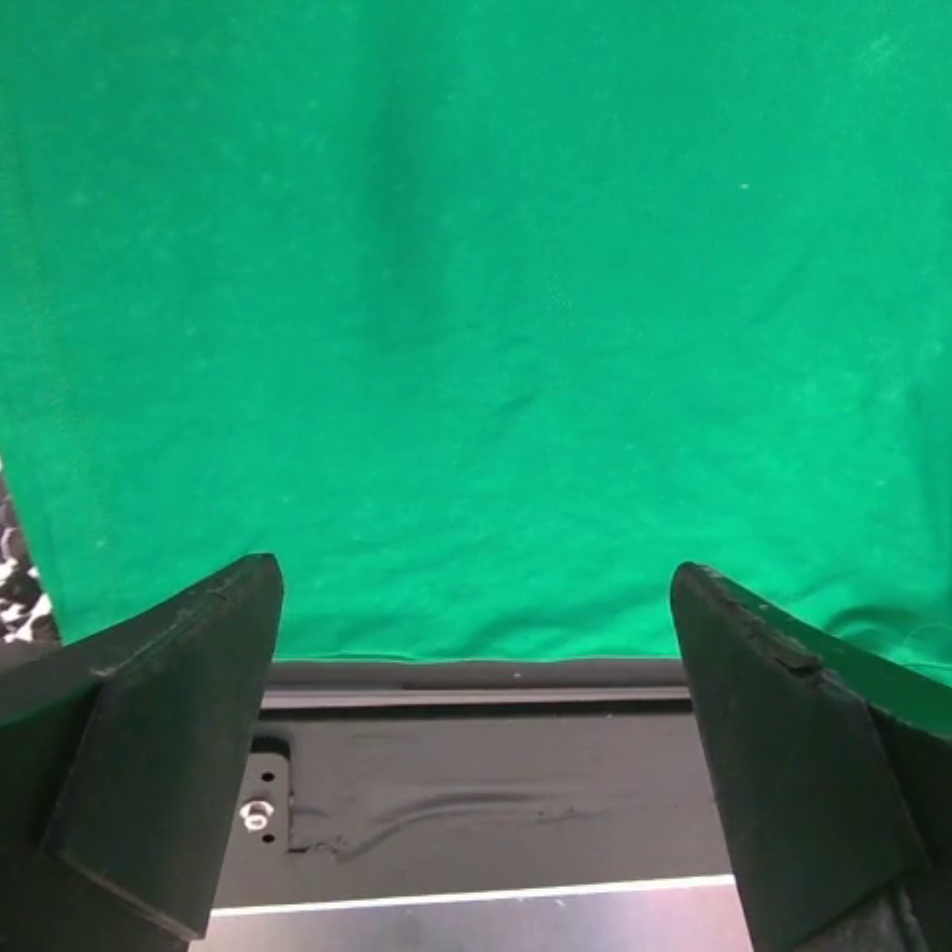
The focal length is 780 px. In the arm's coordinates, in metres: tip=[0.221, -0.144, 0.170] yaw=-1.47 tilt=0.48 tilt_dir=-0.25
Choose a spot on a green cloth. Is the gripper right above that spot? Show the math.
Green cloth: at (490, 312)
Going straight down, the gripper lands at: (406, 365)
Gap right in the image ≈ 0.032 m
Gap up in the image ≈ 0.020 m
Image right, in the arm's axes = (cos(yaw), sin(yaw)) = (cos(-1.47), sin(-1.47)) = (0.101, -0.995)
Image up, in the arm's axes = (-sin(yaw), cos(yaw)) = (0.995, 0.101)
Move = gap right × image right + gap up × image up = 0.032 × (0.101, -0.995) + 0.020 × (0.995, 0.101) = (0.023, -0.030) m
New position = tip + move = (0.221, -0.144) + (0.023, -0.030) = (0.244, -0.174) m
Distance to move = √(0.023² + (-0.030)²) = 0.038 m
Lined up (within 0.02 m)? 0.038 ≥ 0.02, so no
